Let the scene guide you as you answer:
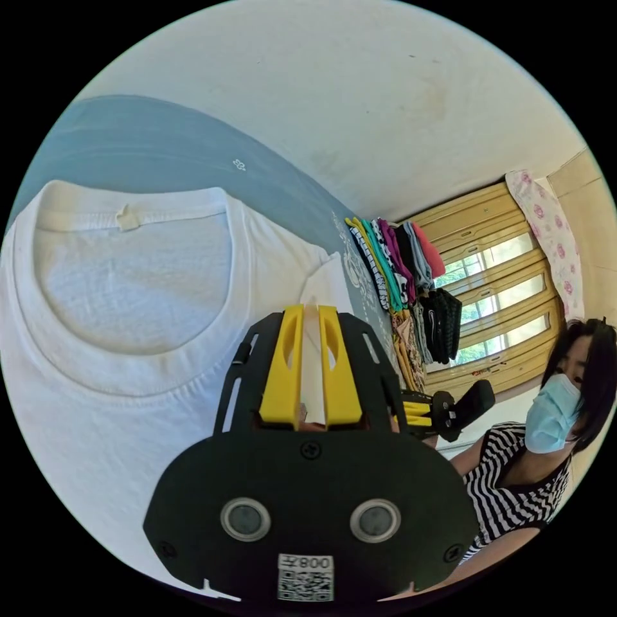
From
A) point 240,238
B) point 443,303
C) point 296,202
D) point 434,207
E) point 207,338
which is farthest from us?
point 434,207

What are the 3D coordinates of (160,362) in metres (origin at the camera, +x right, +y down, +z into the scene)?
(-0.085, 0.027, 0.079)

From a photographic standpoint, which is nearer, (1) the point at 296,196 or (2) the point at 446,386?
(1) the point at 296,196

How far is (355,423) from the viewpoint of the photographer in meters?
0.061

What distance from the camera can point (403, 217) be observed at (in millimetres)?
1246

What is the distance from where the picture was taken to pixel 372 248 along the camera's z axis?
1.995 feet

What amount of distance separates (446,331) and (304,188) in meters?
1.039

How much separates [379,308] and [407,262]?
0.519 m

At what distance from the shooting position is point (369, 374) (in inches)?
3.00

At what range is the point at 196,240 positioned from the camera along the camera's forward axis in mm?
118

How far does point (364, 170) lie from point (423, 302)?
2.671 feet

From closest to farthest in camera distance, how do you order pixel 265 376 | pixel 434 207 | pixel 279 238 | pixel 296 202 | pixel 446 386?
pixel 265 376
pixel 279 238
pixel 296 202
pixel 434 207
pixel 446 386

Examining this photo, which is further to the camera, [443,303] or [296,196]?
[443,303]

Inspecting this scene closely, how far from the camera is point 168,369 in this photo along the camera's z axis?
0.081 metres

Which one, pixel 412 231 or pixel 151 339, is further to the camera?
pixel 412 231

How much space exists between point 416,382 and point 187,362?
30.98 inches

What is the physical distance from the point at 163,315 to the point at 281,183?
318mm

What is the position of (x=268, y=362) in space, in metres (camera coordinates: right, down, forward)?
(-0.020, 0.023, 0.081)

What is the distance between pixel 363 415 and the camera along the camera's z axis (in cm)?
6.3

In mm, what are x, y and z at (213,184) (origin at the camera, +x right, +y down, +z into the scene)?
(-106, -140, 148)

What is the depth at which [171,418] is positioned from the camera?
0.073m

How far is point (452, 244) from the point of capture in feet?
3.626

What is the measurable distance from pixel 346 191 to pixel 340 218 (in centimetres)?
19.1
